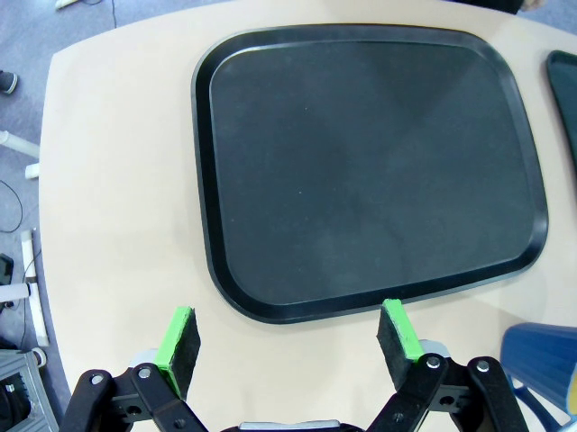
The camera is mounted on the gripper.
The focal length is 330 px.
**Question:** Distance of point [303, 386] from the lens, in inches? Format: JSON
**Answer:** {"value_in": 10.3}

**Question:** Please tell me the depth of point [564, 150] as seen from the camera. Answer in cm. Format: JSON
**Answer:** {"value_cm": 29.5}

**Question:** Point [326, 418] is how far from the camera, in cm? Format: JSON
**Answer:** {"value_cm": 26.0}

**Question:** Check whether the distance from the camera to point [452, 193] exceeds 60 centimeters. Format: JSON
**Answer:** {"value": false}

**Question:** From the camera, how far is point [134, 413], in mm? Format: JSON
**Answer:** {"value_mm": 85}

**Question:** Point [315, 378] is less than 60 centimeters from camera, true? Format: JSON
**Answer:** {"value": true}

